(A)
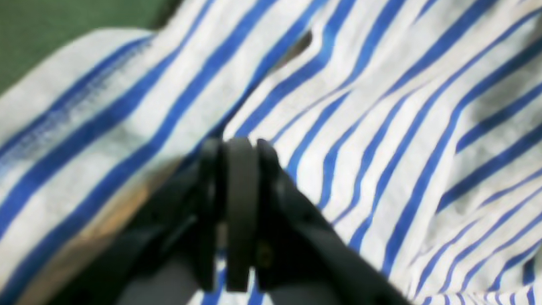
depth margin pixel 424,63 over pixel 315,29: 3.4 centimeters
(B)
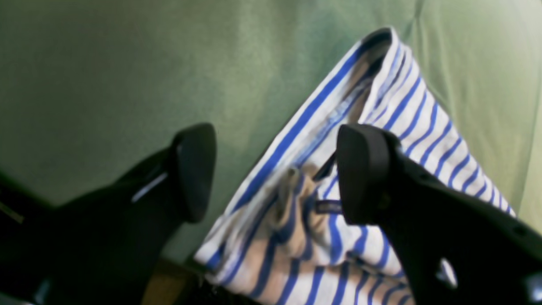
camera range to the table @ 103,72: 11.3 centimeters
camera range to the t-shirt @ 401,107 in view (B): 16.7 centimeters
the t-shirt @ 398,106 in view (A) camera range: 17.1 centimeters
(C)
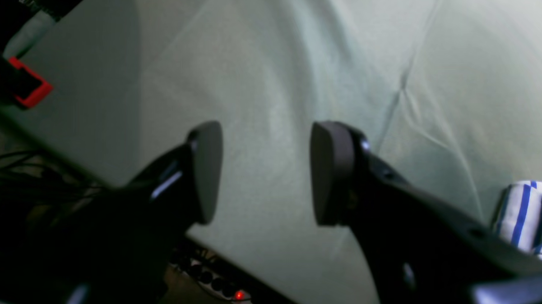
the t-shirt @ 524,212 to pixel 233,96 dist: 30.1 centimeters
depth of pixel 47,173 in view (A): 9.5 centimeters
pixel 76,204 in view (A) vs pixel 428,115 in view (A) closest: Pixel 76,204 in view (A)
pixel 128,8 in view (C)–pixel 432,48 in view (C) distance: 35.7 centimeters
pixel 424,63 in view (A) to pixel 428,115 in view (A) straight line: 2.6 centimeters
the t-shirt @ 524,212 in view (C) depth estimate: 22.9 centimeters
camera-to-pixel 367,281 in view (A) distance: 6.8 centimeters
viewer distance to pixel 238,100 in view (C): 25.1 centimeters
